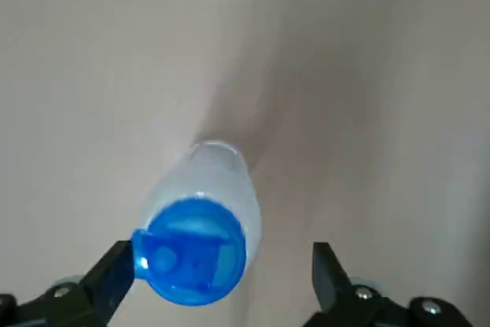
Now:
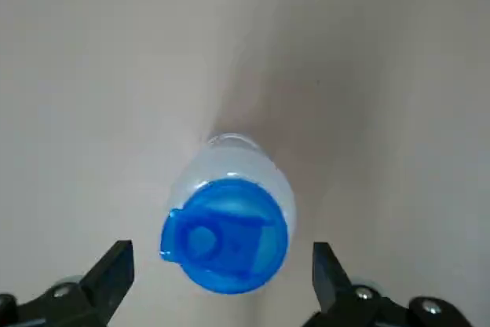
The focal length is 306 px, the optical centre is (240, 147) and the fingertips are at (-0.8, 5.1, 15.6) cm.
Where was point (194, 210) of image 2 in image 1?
[157, 230]
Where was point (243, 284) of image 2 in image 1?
[205, 296]
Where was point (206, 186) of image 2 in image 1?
[171, 206]
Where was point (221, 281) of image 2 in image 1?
[183, 294]
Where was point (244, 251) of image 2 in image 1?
[204, 267]
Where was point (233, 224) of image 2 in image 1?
[193, 243]
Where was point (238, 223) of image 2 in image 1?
[197, 242]
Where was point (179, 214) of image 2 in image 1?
[143, 234]
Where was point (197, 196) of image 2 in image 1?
[161, 215]
